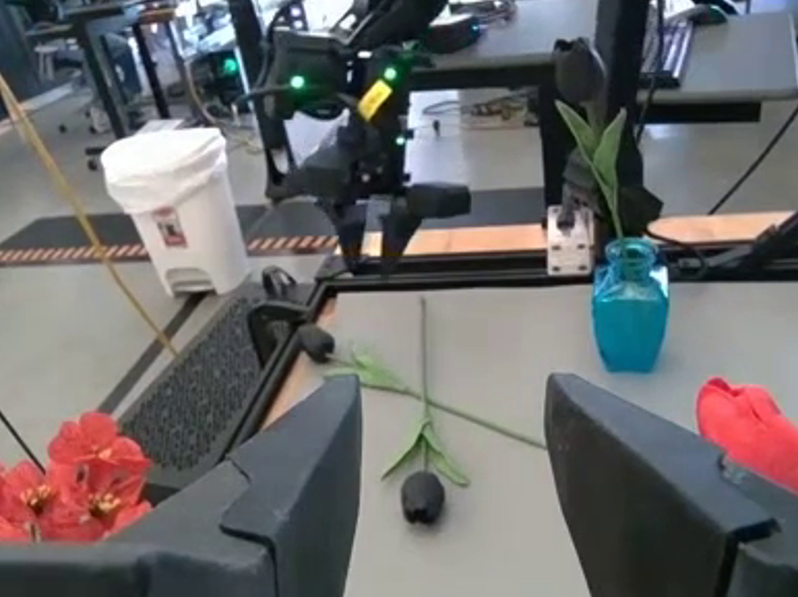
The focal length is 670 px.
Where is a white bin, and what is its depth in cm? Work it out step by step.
Pixel: (166, 166)
Edge pixels: (159, 131), (189, 290)
Span in pixels = √((189 − 159)² + (290 − 131)²) = 162 px
Actual span ≈ 61.6 cm
Distance from the camera = focal length × actual span / span in pixels = 670 × 61.6 / 162 = 254.8 cm
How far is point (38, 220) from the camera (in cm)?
365.8
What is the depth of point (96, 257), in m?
3.110
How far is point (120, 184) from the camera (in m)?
2.361
